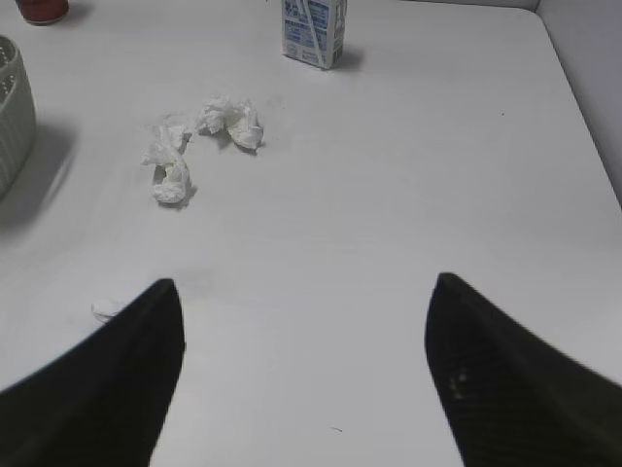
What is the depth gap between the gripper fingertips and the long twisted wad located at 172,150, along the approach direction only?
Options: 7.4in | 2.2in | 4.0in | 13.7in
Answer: 13.7in
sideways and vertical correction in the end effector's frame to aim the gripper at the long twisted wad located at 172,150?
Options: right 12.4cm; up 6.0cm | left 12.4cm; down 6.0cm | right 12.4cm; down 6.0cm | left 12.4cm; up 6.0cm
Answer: left 12.4cm; down 6.0cm
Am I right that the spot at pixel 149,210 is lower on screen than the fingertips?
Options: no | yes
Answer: no
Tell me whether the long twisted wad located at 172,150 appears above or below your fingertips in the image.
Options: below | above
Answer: above
